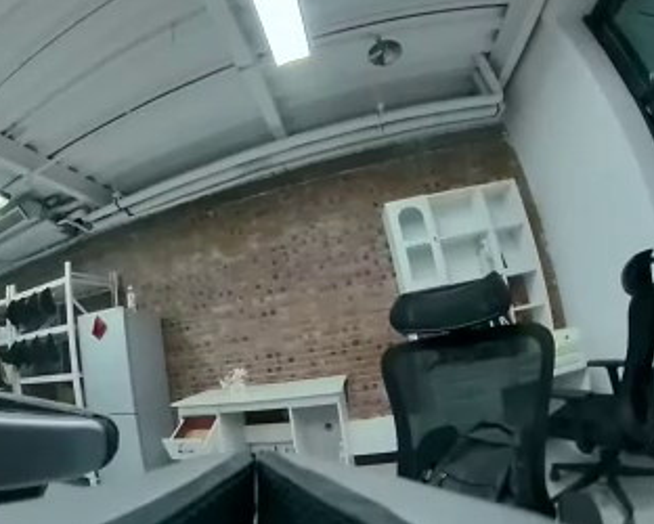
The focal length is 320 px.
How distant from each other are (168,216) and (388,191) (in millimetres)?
1986

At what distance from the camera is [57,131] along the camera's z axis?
67.96 inches

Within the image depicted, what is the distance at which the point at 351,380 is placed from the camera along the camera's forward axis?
232.1 cm

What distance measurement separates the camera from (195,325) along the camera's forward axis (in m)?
2.51

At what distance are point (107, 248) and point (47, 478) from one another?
134.17 inches

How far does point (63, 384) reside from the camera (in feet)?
7.03

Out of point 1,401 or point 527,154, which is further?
point 527,154

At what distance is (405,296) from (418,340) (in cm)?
15.1

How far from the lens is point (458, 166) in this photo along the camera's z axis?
8.416 ft

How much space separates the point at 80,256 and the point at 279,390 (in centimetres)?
263.7

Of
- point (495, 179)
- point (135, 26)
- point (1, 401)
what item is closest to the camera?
point (1, 401)

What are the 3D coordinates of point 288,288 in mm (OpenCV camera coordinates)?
(-305, 208, 2500)

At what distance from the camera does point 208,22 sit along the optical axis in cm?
147.9

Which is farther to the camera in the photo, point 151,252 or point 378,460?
point 151,252

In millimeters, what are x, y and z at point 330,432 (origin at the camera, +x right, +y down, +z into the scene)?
(61, 1235, 2118)

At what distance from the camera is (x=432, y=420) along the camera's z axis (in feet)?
2.93

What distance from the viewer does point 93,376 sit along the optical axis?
1.89 m

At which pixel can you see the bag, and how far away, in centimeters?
(476, 460), 68.9 centimeters
